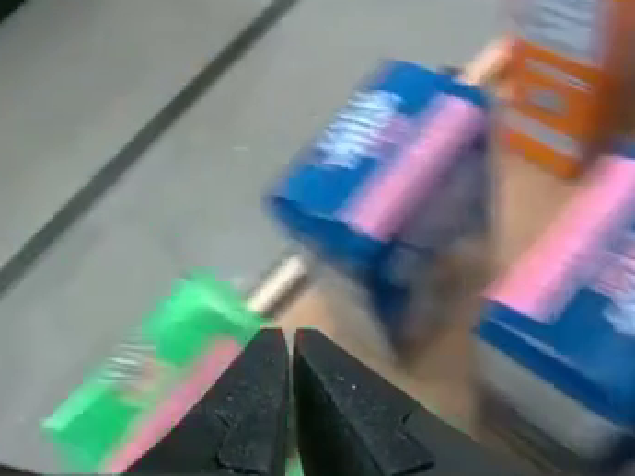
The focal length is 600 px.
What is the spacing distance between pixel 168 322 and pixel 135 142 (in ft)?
5.06

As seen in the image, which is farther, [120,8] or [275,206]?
[120,8]

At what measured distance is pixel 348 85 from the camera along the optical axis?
1521mm

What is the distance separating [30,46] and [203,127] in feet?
2.90

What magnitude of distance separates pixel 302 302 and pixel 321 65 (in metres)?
1.35

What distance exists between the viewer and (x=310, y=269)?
0.23 meters

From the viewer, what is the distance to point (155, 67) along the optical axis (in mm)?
1748

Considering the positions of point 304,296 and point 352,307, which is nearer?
point 352,307

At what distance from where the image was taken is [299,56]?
1614 mm

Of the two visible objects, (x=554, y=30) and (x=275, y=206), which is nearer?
(x=275, y=206)

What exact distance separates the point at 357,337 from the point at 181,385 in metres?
0.12

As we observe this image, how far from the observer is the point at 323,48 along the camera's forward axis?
160.4 cm

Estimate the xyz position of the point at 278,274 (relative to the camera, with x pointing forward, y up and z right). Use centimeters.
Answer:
(35.9, -2.2, -2.4)

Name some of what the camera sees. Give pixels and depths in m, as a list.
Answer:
- green boxes (166, 374): 0.172 m

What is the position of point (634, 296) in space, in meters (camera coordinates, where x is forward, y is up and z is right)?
(0.155, -0.014, 0.075)

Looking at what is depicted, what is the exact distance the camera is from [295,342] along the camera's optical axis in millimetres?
100

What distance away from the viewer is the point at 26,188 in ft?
5.39

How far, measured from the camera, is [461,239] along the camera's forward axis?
0.792 ft
